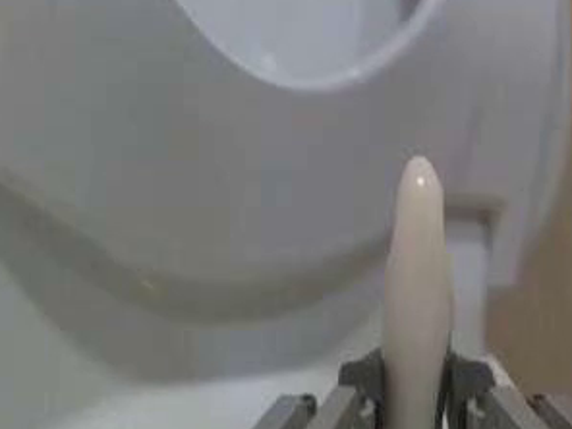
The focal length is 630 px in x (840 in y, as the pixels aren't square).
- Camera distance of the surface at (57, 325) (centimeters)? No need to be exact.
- Close to 25 centimeters.
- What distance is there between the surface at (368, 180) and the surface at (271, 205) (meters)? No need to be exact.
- Approximately 0.05 meters.
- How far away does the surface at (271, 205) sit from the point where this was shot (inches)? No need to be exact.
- Estimated at 11 inches.
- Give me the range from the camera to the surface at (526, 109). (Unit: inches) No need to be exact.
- That's 13 inches.
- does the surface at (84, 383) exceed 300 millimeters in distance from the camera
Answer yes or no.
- no
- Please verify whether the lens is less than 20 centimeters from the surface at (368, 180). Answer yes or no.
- no
